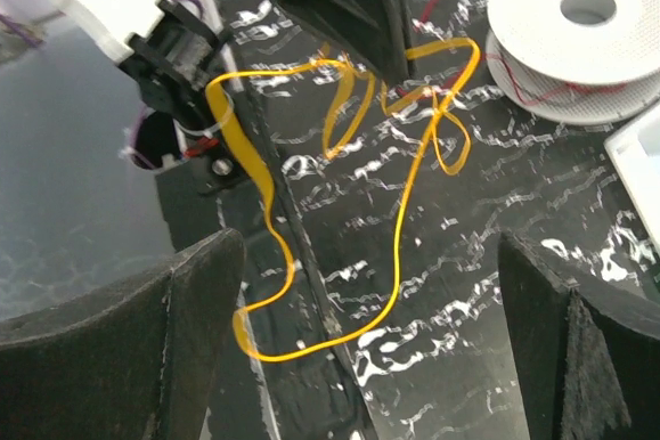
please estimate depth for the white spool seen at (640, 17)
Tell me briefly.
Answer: Its depth is about 0.478 meters.
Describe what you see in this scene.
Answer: A yellow ribbon lies in a loop with a tied bow over a dark surface with a white, marble-like vein pattern. A white spool sits at the upper right, and black and white mechanical parts are at the upper left. Two dark gripper fingers reach in from the lower left and lower right.
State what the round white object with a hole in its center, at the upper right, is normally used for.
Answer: Holding wound thread, cord or ribbon
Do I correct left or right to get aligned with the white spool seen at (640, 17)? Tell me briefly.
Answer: Right, I think.
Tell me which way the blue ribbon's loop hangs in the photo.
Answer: The ribbon is yellow, not blue; its big loop extends toward the bottom of the photo.
